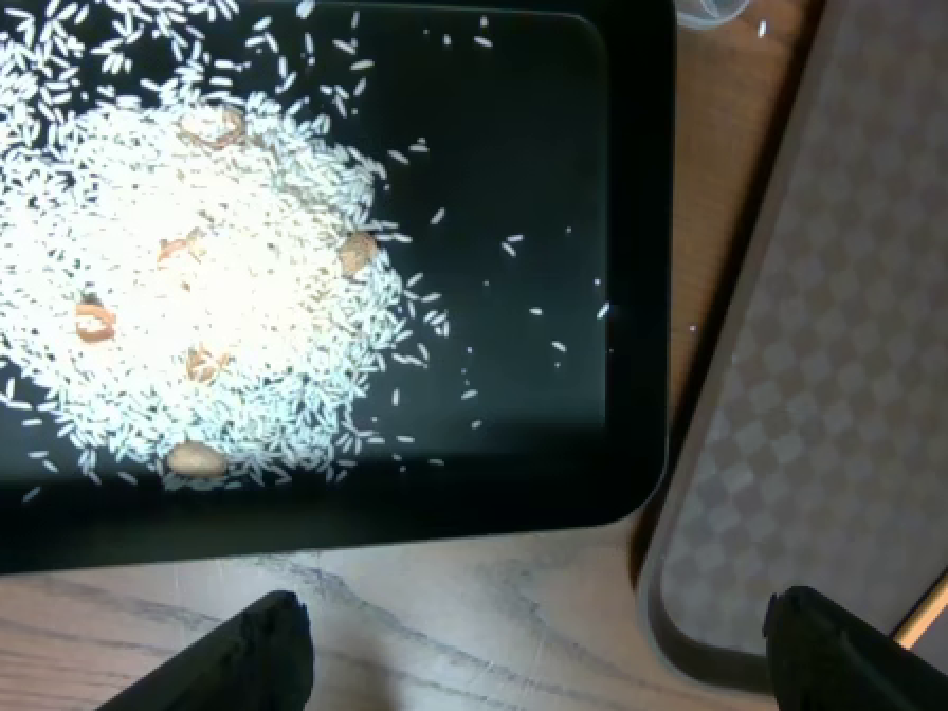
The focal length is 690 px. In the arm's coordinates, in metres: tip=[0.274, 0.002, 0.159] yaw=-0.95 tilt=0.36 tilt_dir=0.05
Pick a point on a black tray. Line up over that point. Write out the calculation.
Black tray: at (540, 113)
Going straight down, the gripper lands at: (442, 405)
Gap right in the picture: about 0.035 m
Gap up in the picture: about 0.105 m
Picture right, in the arm's axes = (cos(yaw), sin(yaw)) = (cos(-0.95), sin(-0.95)) = (0.582, -0.813)
Picture up, in the arm's axes = (-sin(yaw), cos(yaw)) = (0.813, 0.582)
Move = gap right * picture right + gap up * picture up = 0.035 * (0.582, -0.813) + 0.105 * (0.813, 0.582) = (0.106, 0.033) m
Goal = tip + move = (0.274, 0.002) + (0.106, 0.033) = (0.380, 0.035) m
Distance to move = sqrt(0.106^2 + 0.033^2) = 0.111 m
Already lined up (within 0.02 m)? 0.111 >= 0.02, so no
